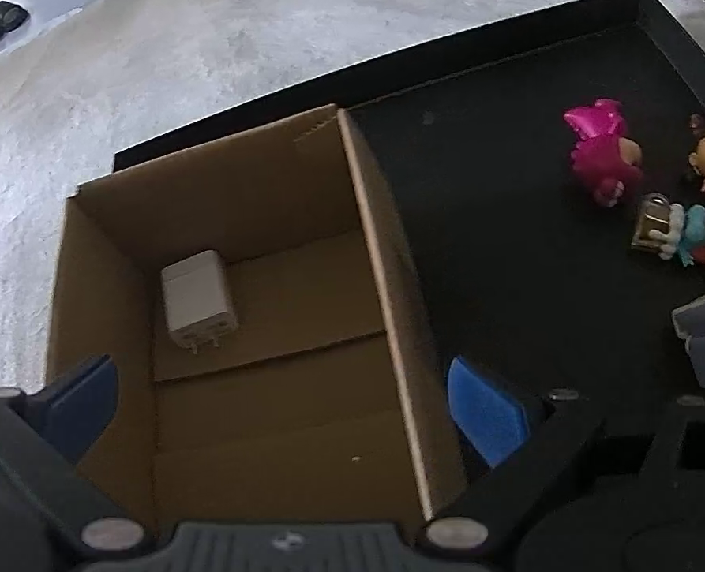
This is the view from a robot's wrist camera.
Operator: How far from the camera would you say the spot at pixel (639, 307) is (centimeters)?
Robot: 28.4
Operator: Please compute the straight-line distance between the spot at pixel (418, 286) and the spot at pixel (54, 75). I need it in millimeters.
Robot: 501
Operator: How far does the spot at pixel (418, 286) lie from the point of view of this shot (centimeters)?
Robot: 30.1
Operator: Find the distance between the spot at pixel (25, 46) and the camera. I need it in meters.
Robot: 0.620
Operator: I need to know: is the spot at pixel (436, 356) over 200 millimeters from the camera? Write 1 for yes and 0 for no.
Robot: 1
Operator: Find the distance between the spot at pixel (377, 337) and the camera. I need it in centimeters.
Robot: 30.5
